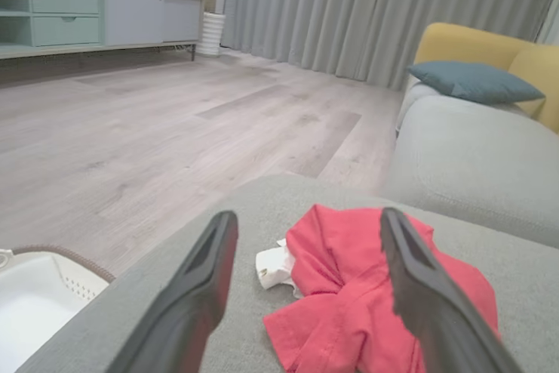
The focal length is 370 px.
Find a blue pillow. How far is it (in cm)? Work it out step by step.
Position in the image: (478, 83)
Opposite edges: (410, 66), (541, 98)
Apparent size = √((541 - 410)² + (98 - 66)²) = 135 px
Physical size ≈ 62.2 cm
Depth = focal length × physical size / apparent size = 370 × 62.2 / 135 = 170.5 cm
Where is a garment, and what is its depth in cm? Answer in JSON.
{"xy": [338, 332], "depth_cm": 24.8}
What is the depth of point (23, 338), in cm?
51.6
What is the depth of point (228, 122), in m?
1.813
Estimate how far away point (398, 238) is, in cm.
9.1
